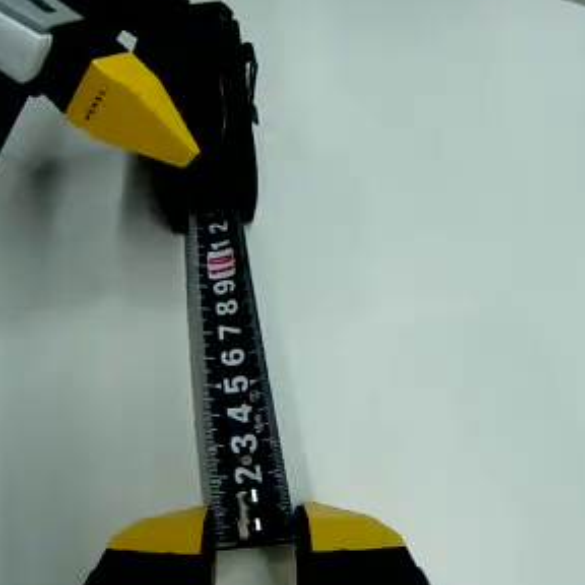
Measured across, the tape measure comes to 0.9 in.
